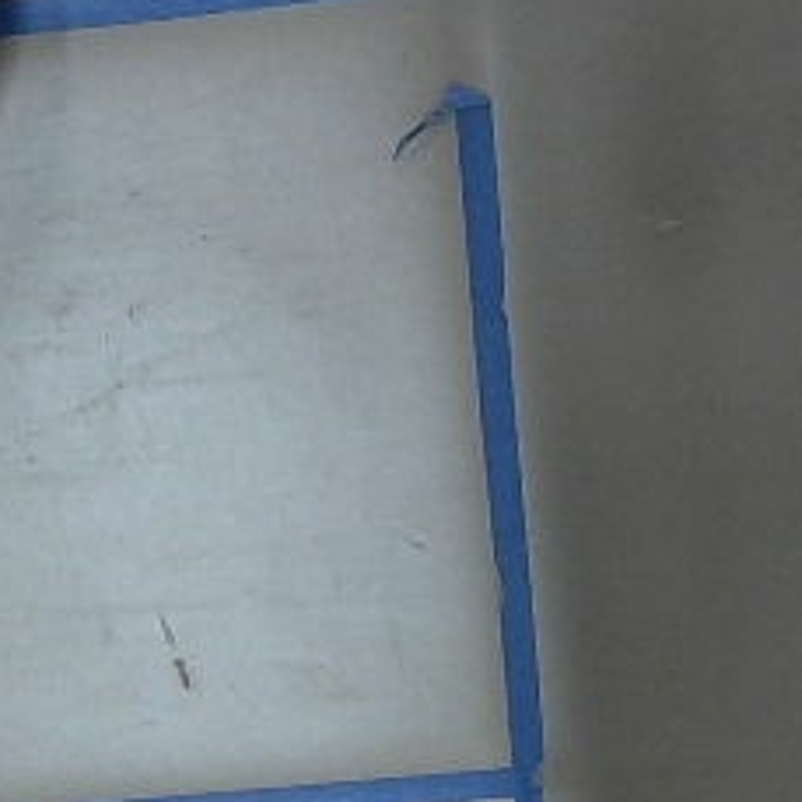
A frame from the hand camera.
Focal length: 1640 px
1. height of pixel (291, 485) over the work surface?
around 0.0 centimeters
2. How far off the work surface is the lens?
around 45.4 centimeters
